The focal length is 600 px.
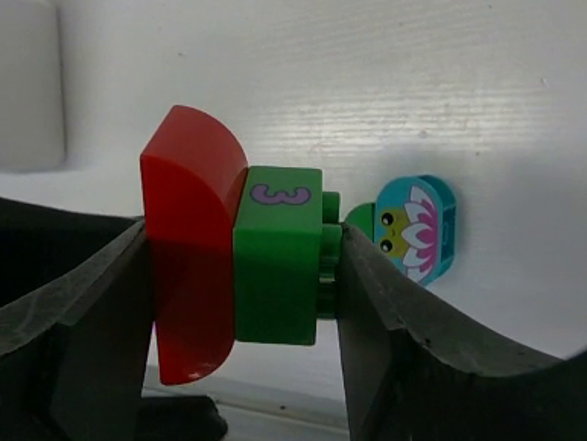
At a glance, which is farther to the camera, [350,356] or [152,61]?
[152,61]

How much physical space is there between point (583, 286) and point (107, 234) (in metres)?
0.25

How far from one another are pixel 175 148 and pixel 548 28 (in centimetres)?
26.4

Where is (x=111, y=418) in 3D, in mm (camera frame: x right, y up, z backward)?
(-32, -35, -107)

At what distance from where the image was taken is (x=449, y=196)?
34.2cm

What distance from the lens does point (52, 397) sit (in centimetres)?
7.8

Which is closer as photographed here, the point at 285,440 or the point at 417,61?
the point at 417,61

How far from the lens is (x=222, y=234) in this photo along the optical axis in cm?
12.9

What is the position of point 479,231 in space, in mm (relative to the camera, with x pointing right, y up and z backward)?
(105, -6, -345)

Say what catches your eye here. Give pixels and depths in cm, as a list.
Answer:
- green brick (279, 250): 12.9 cm

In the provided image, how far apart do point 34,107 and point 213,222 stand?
400mm

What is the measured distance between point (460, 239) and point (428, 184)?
4.6 centimetres

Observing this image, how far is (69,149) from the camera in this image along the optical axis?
49.9 cm

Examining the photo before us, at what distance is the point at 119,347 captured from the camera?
110 millimetres

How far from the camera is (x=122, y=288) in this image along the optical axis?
111 millimetres

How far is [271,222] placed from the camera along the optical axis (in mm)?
130

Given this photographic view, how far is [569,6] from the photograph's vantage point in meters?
0.31

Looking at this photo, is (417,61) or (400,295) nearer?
(400,295)
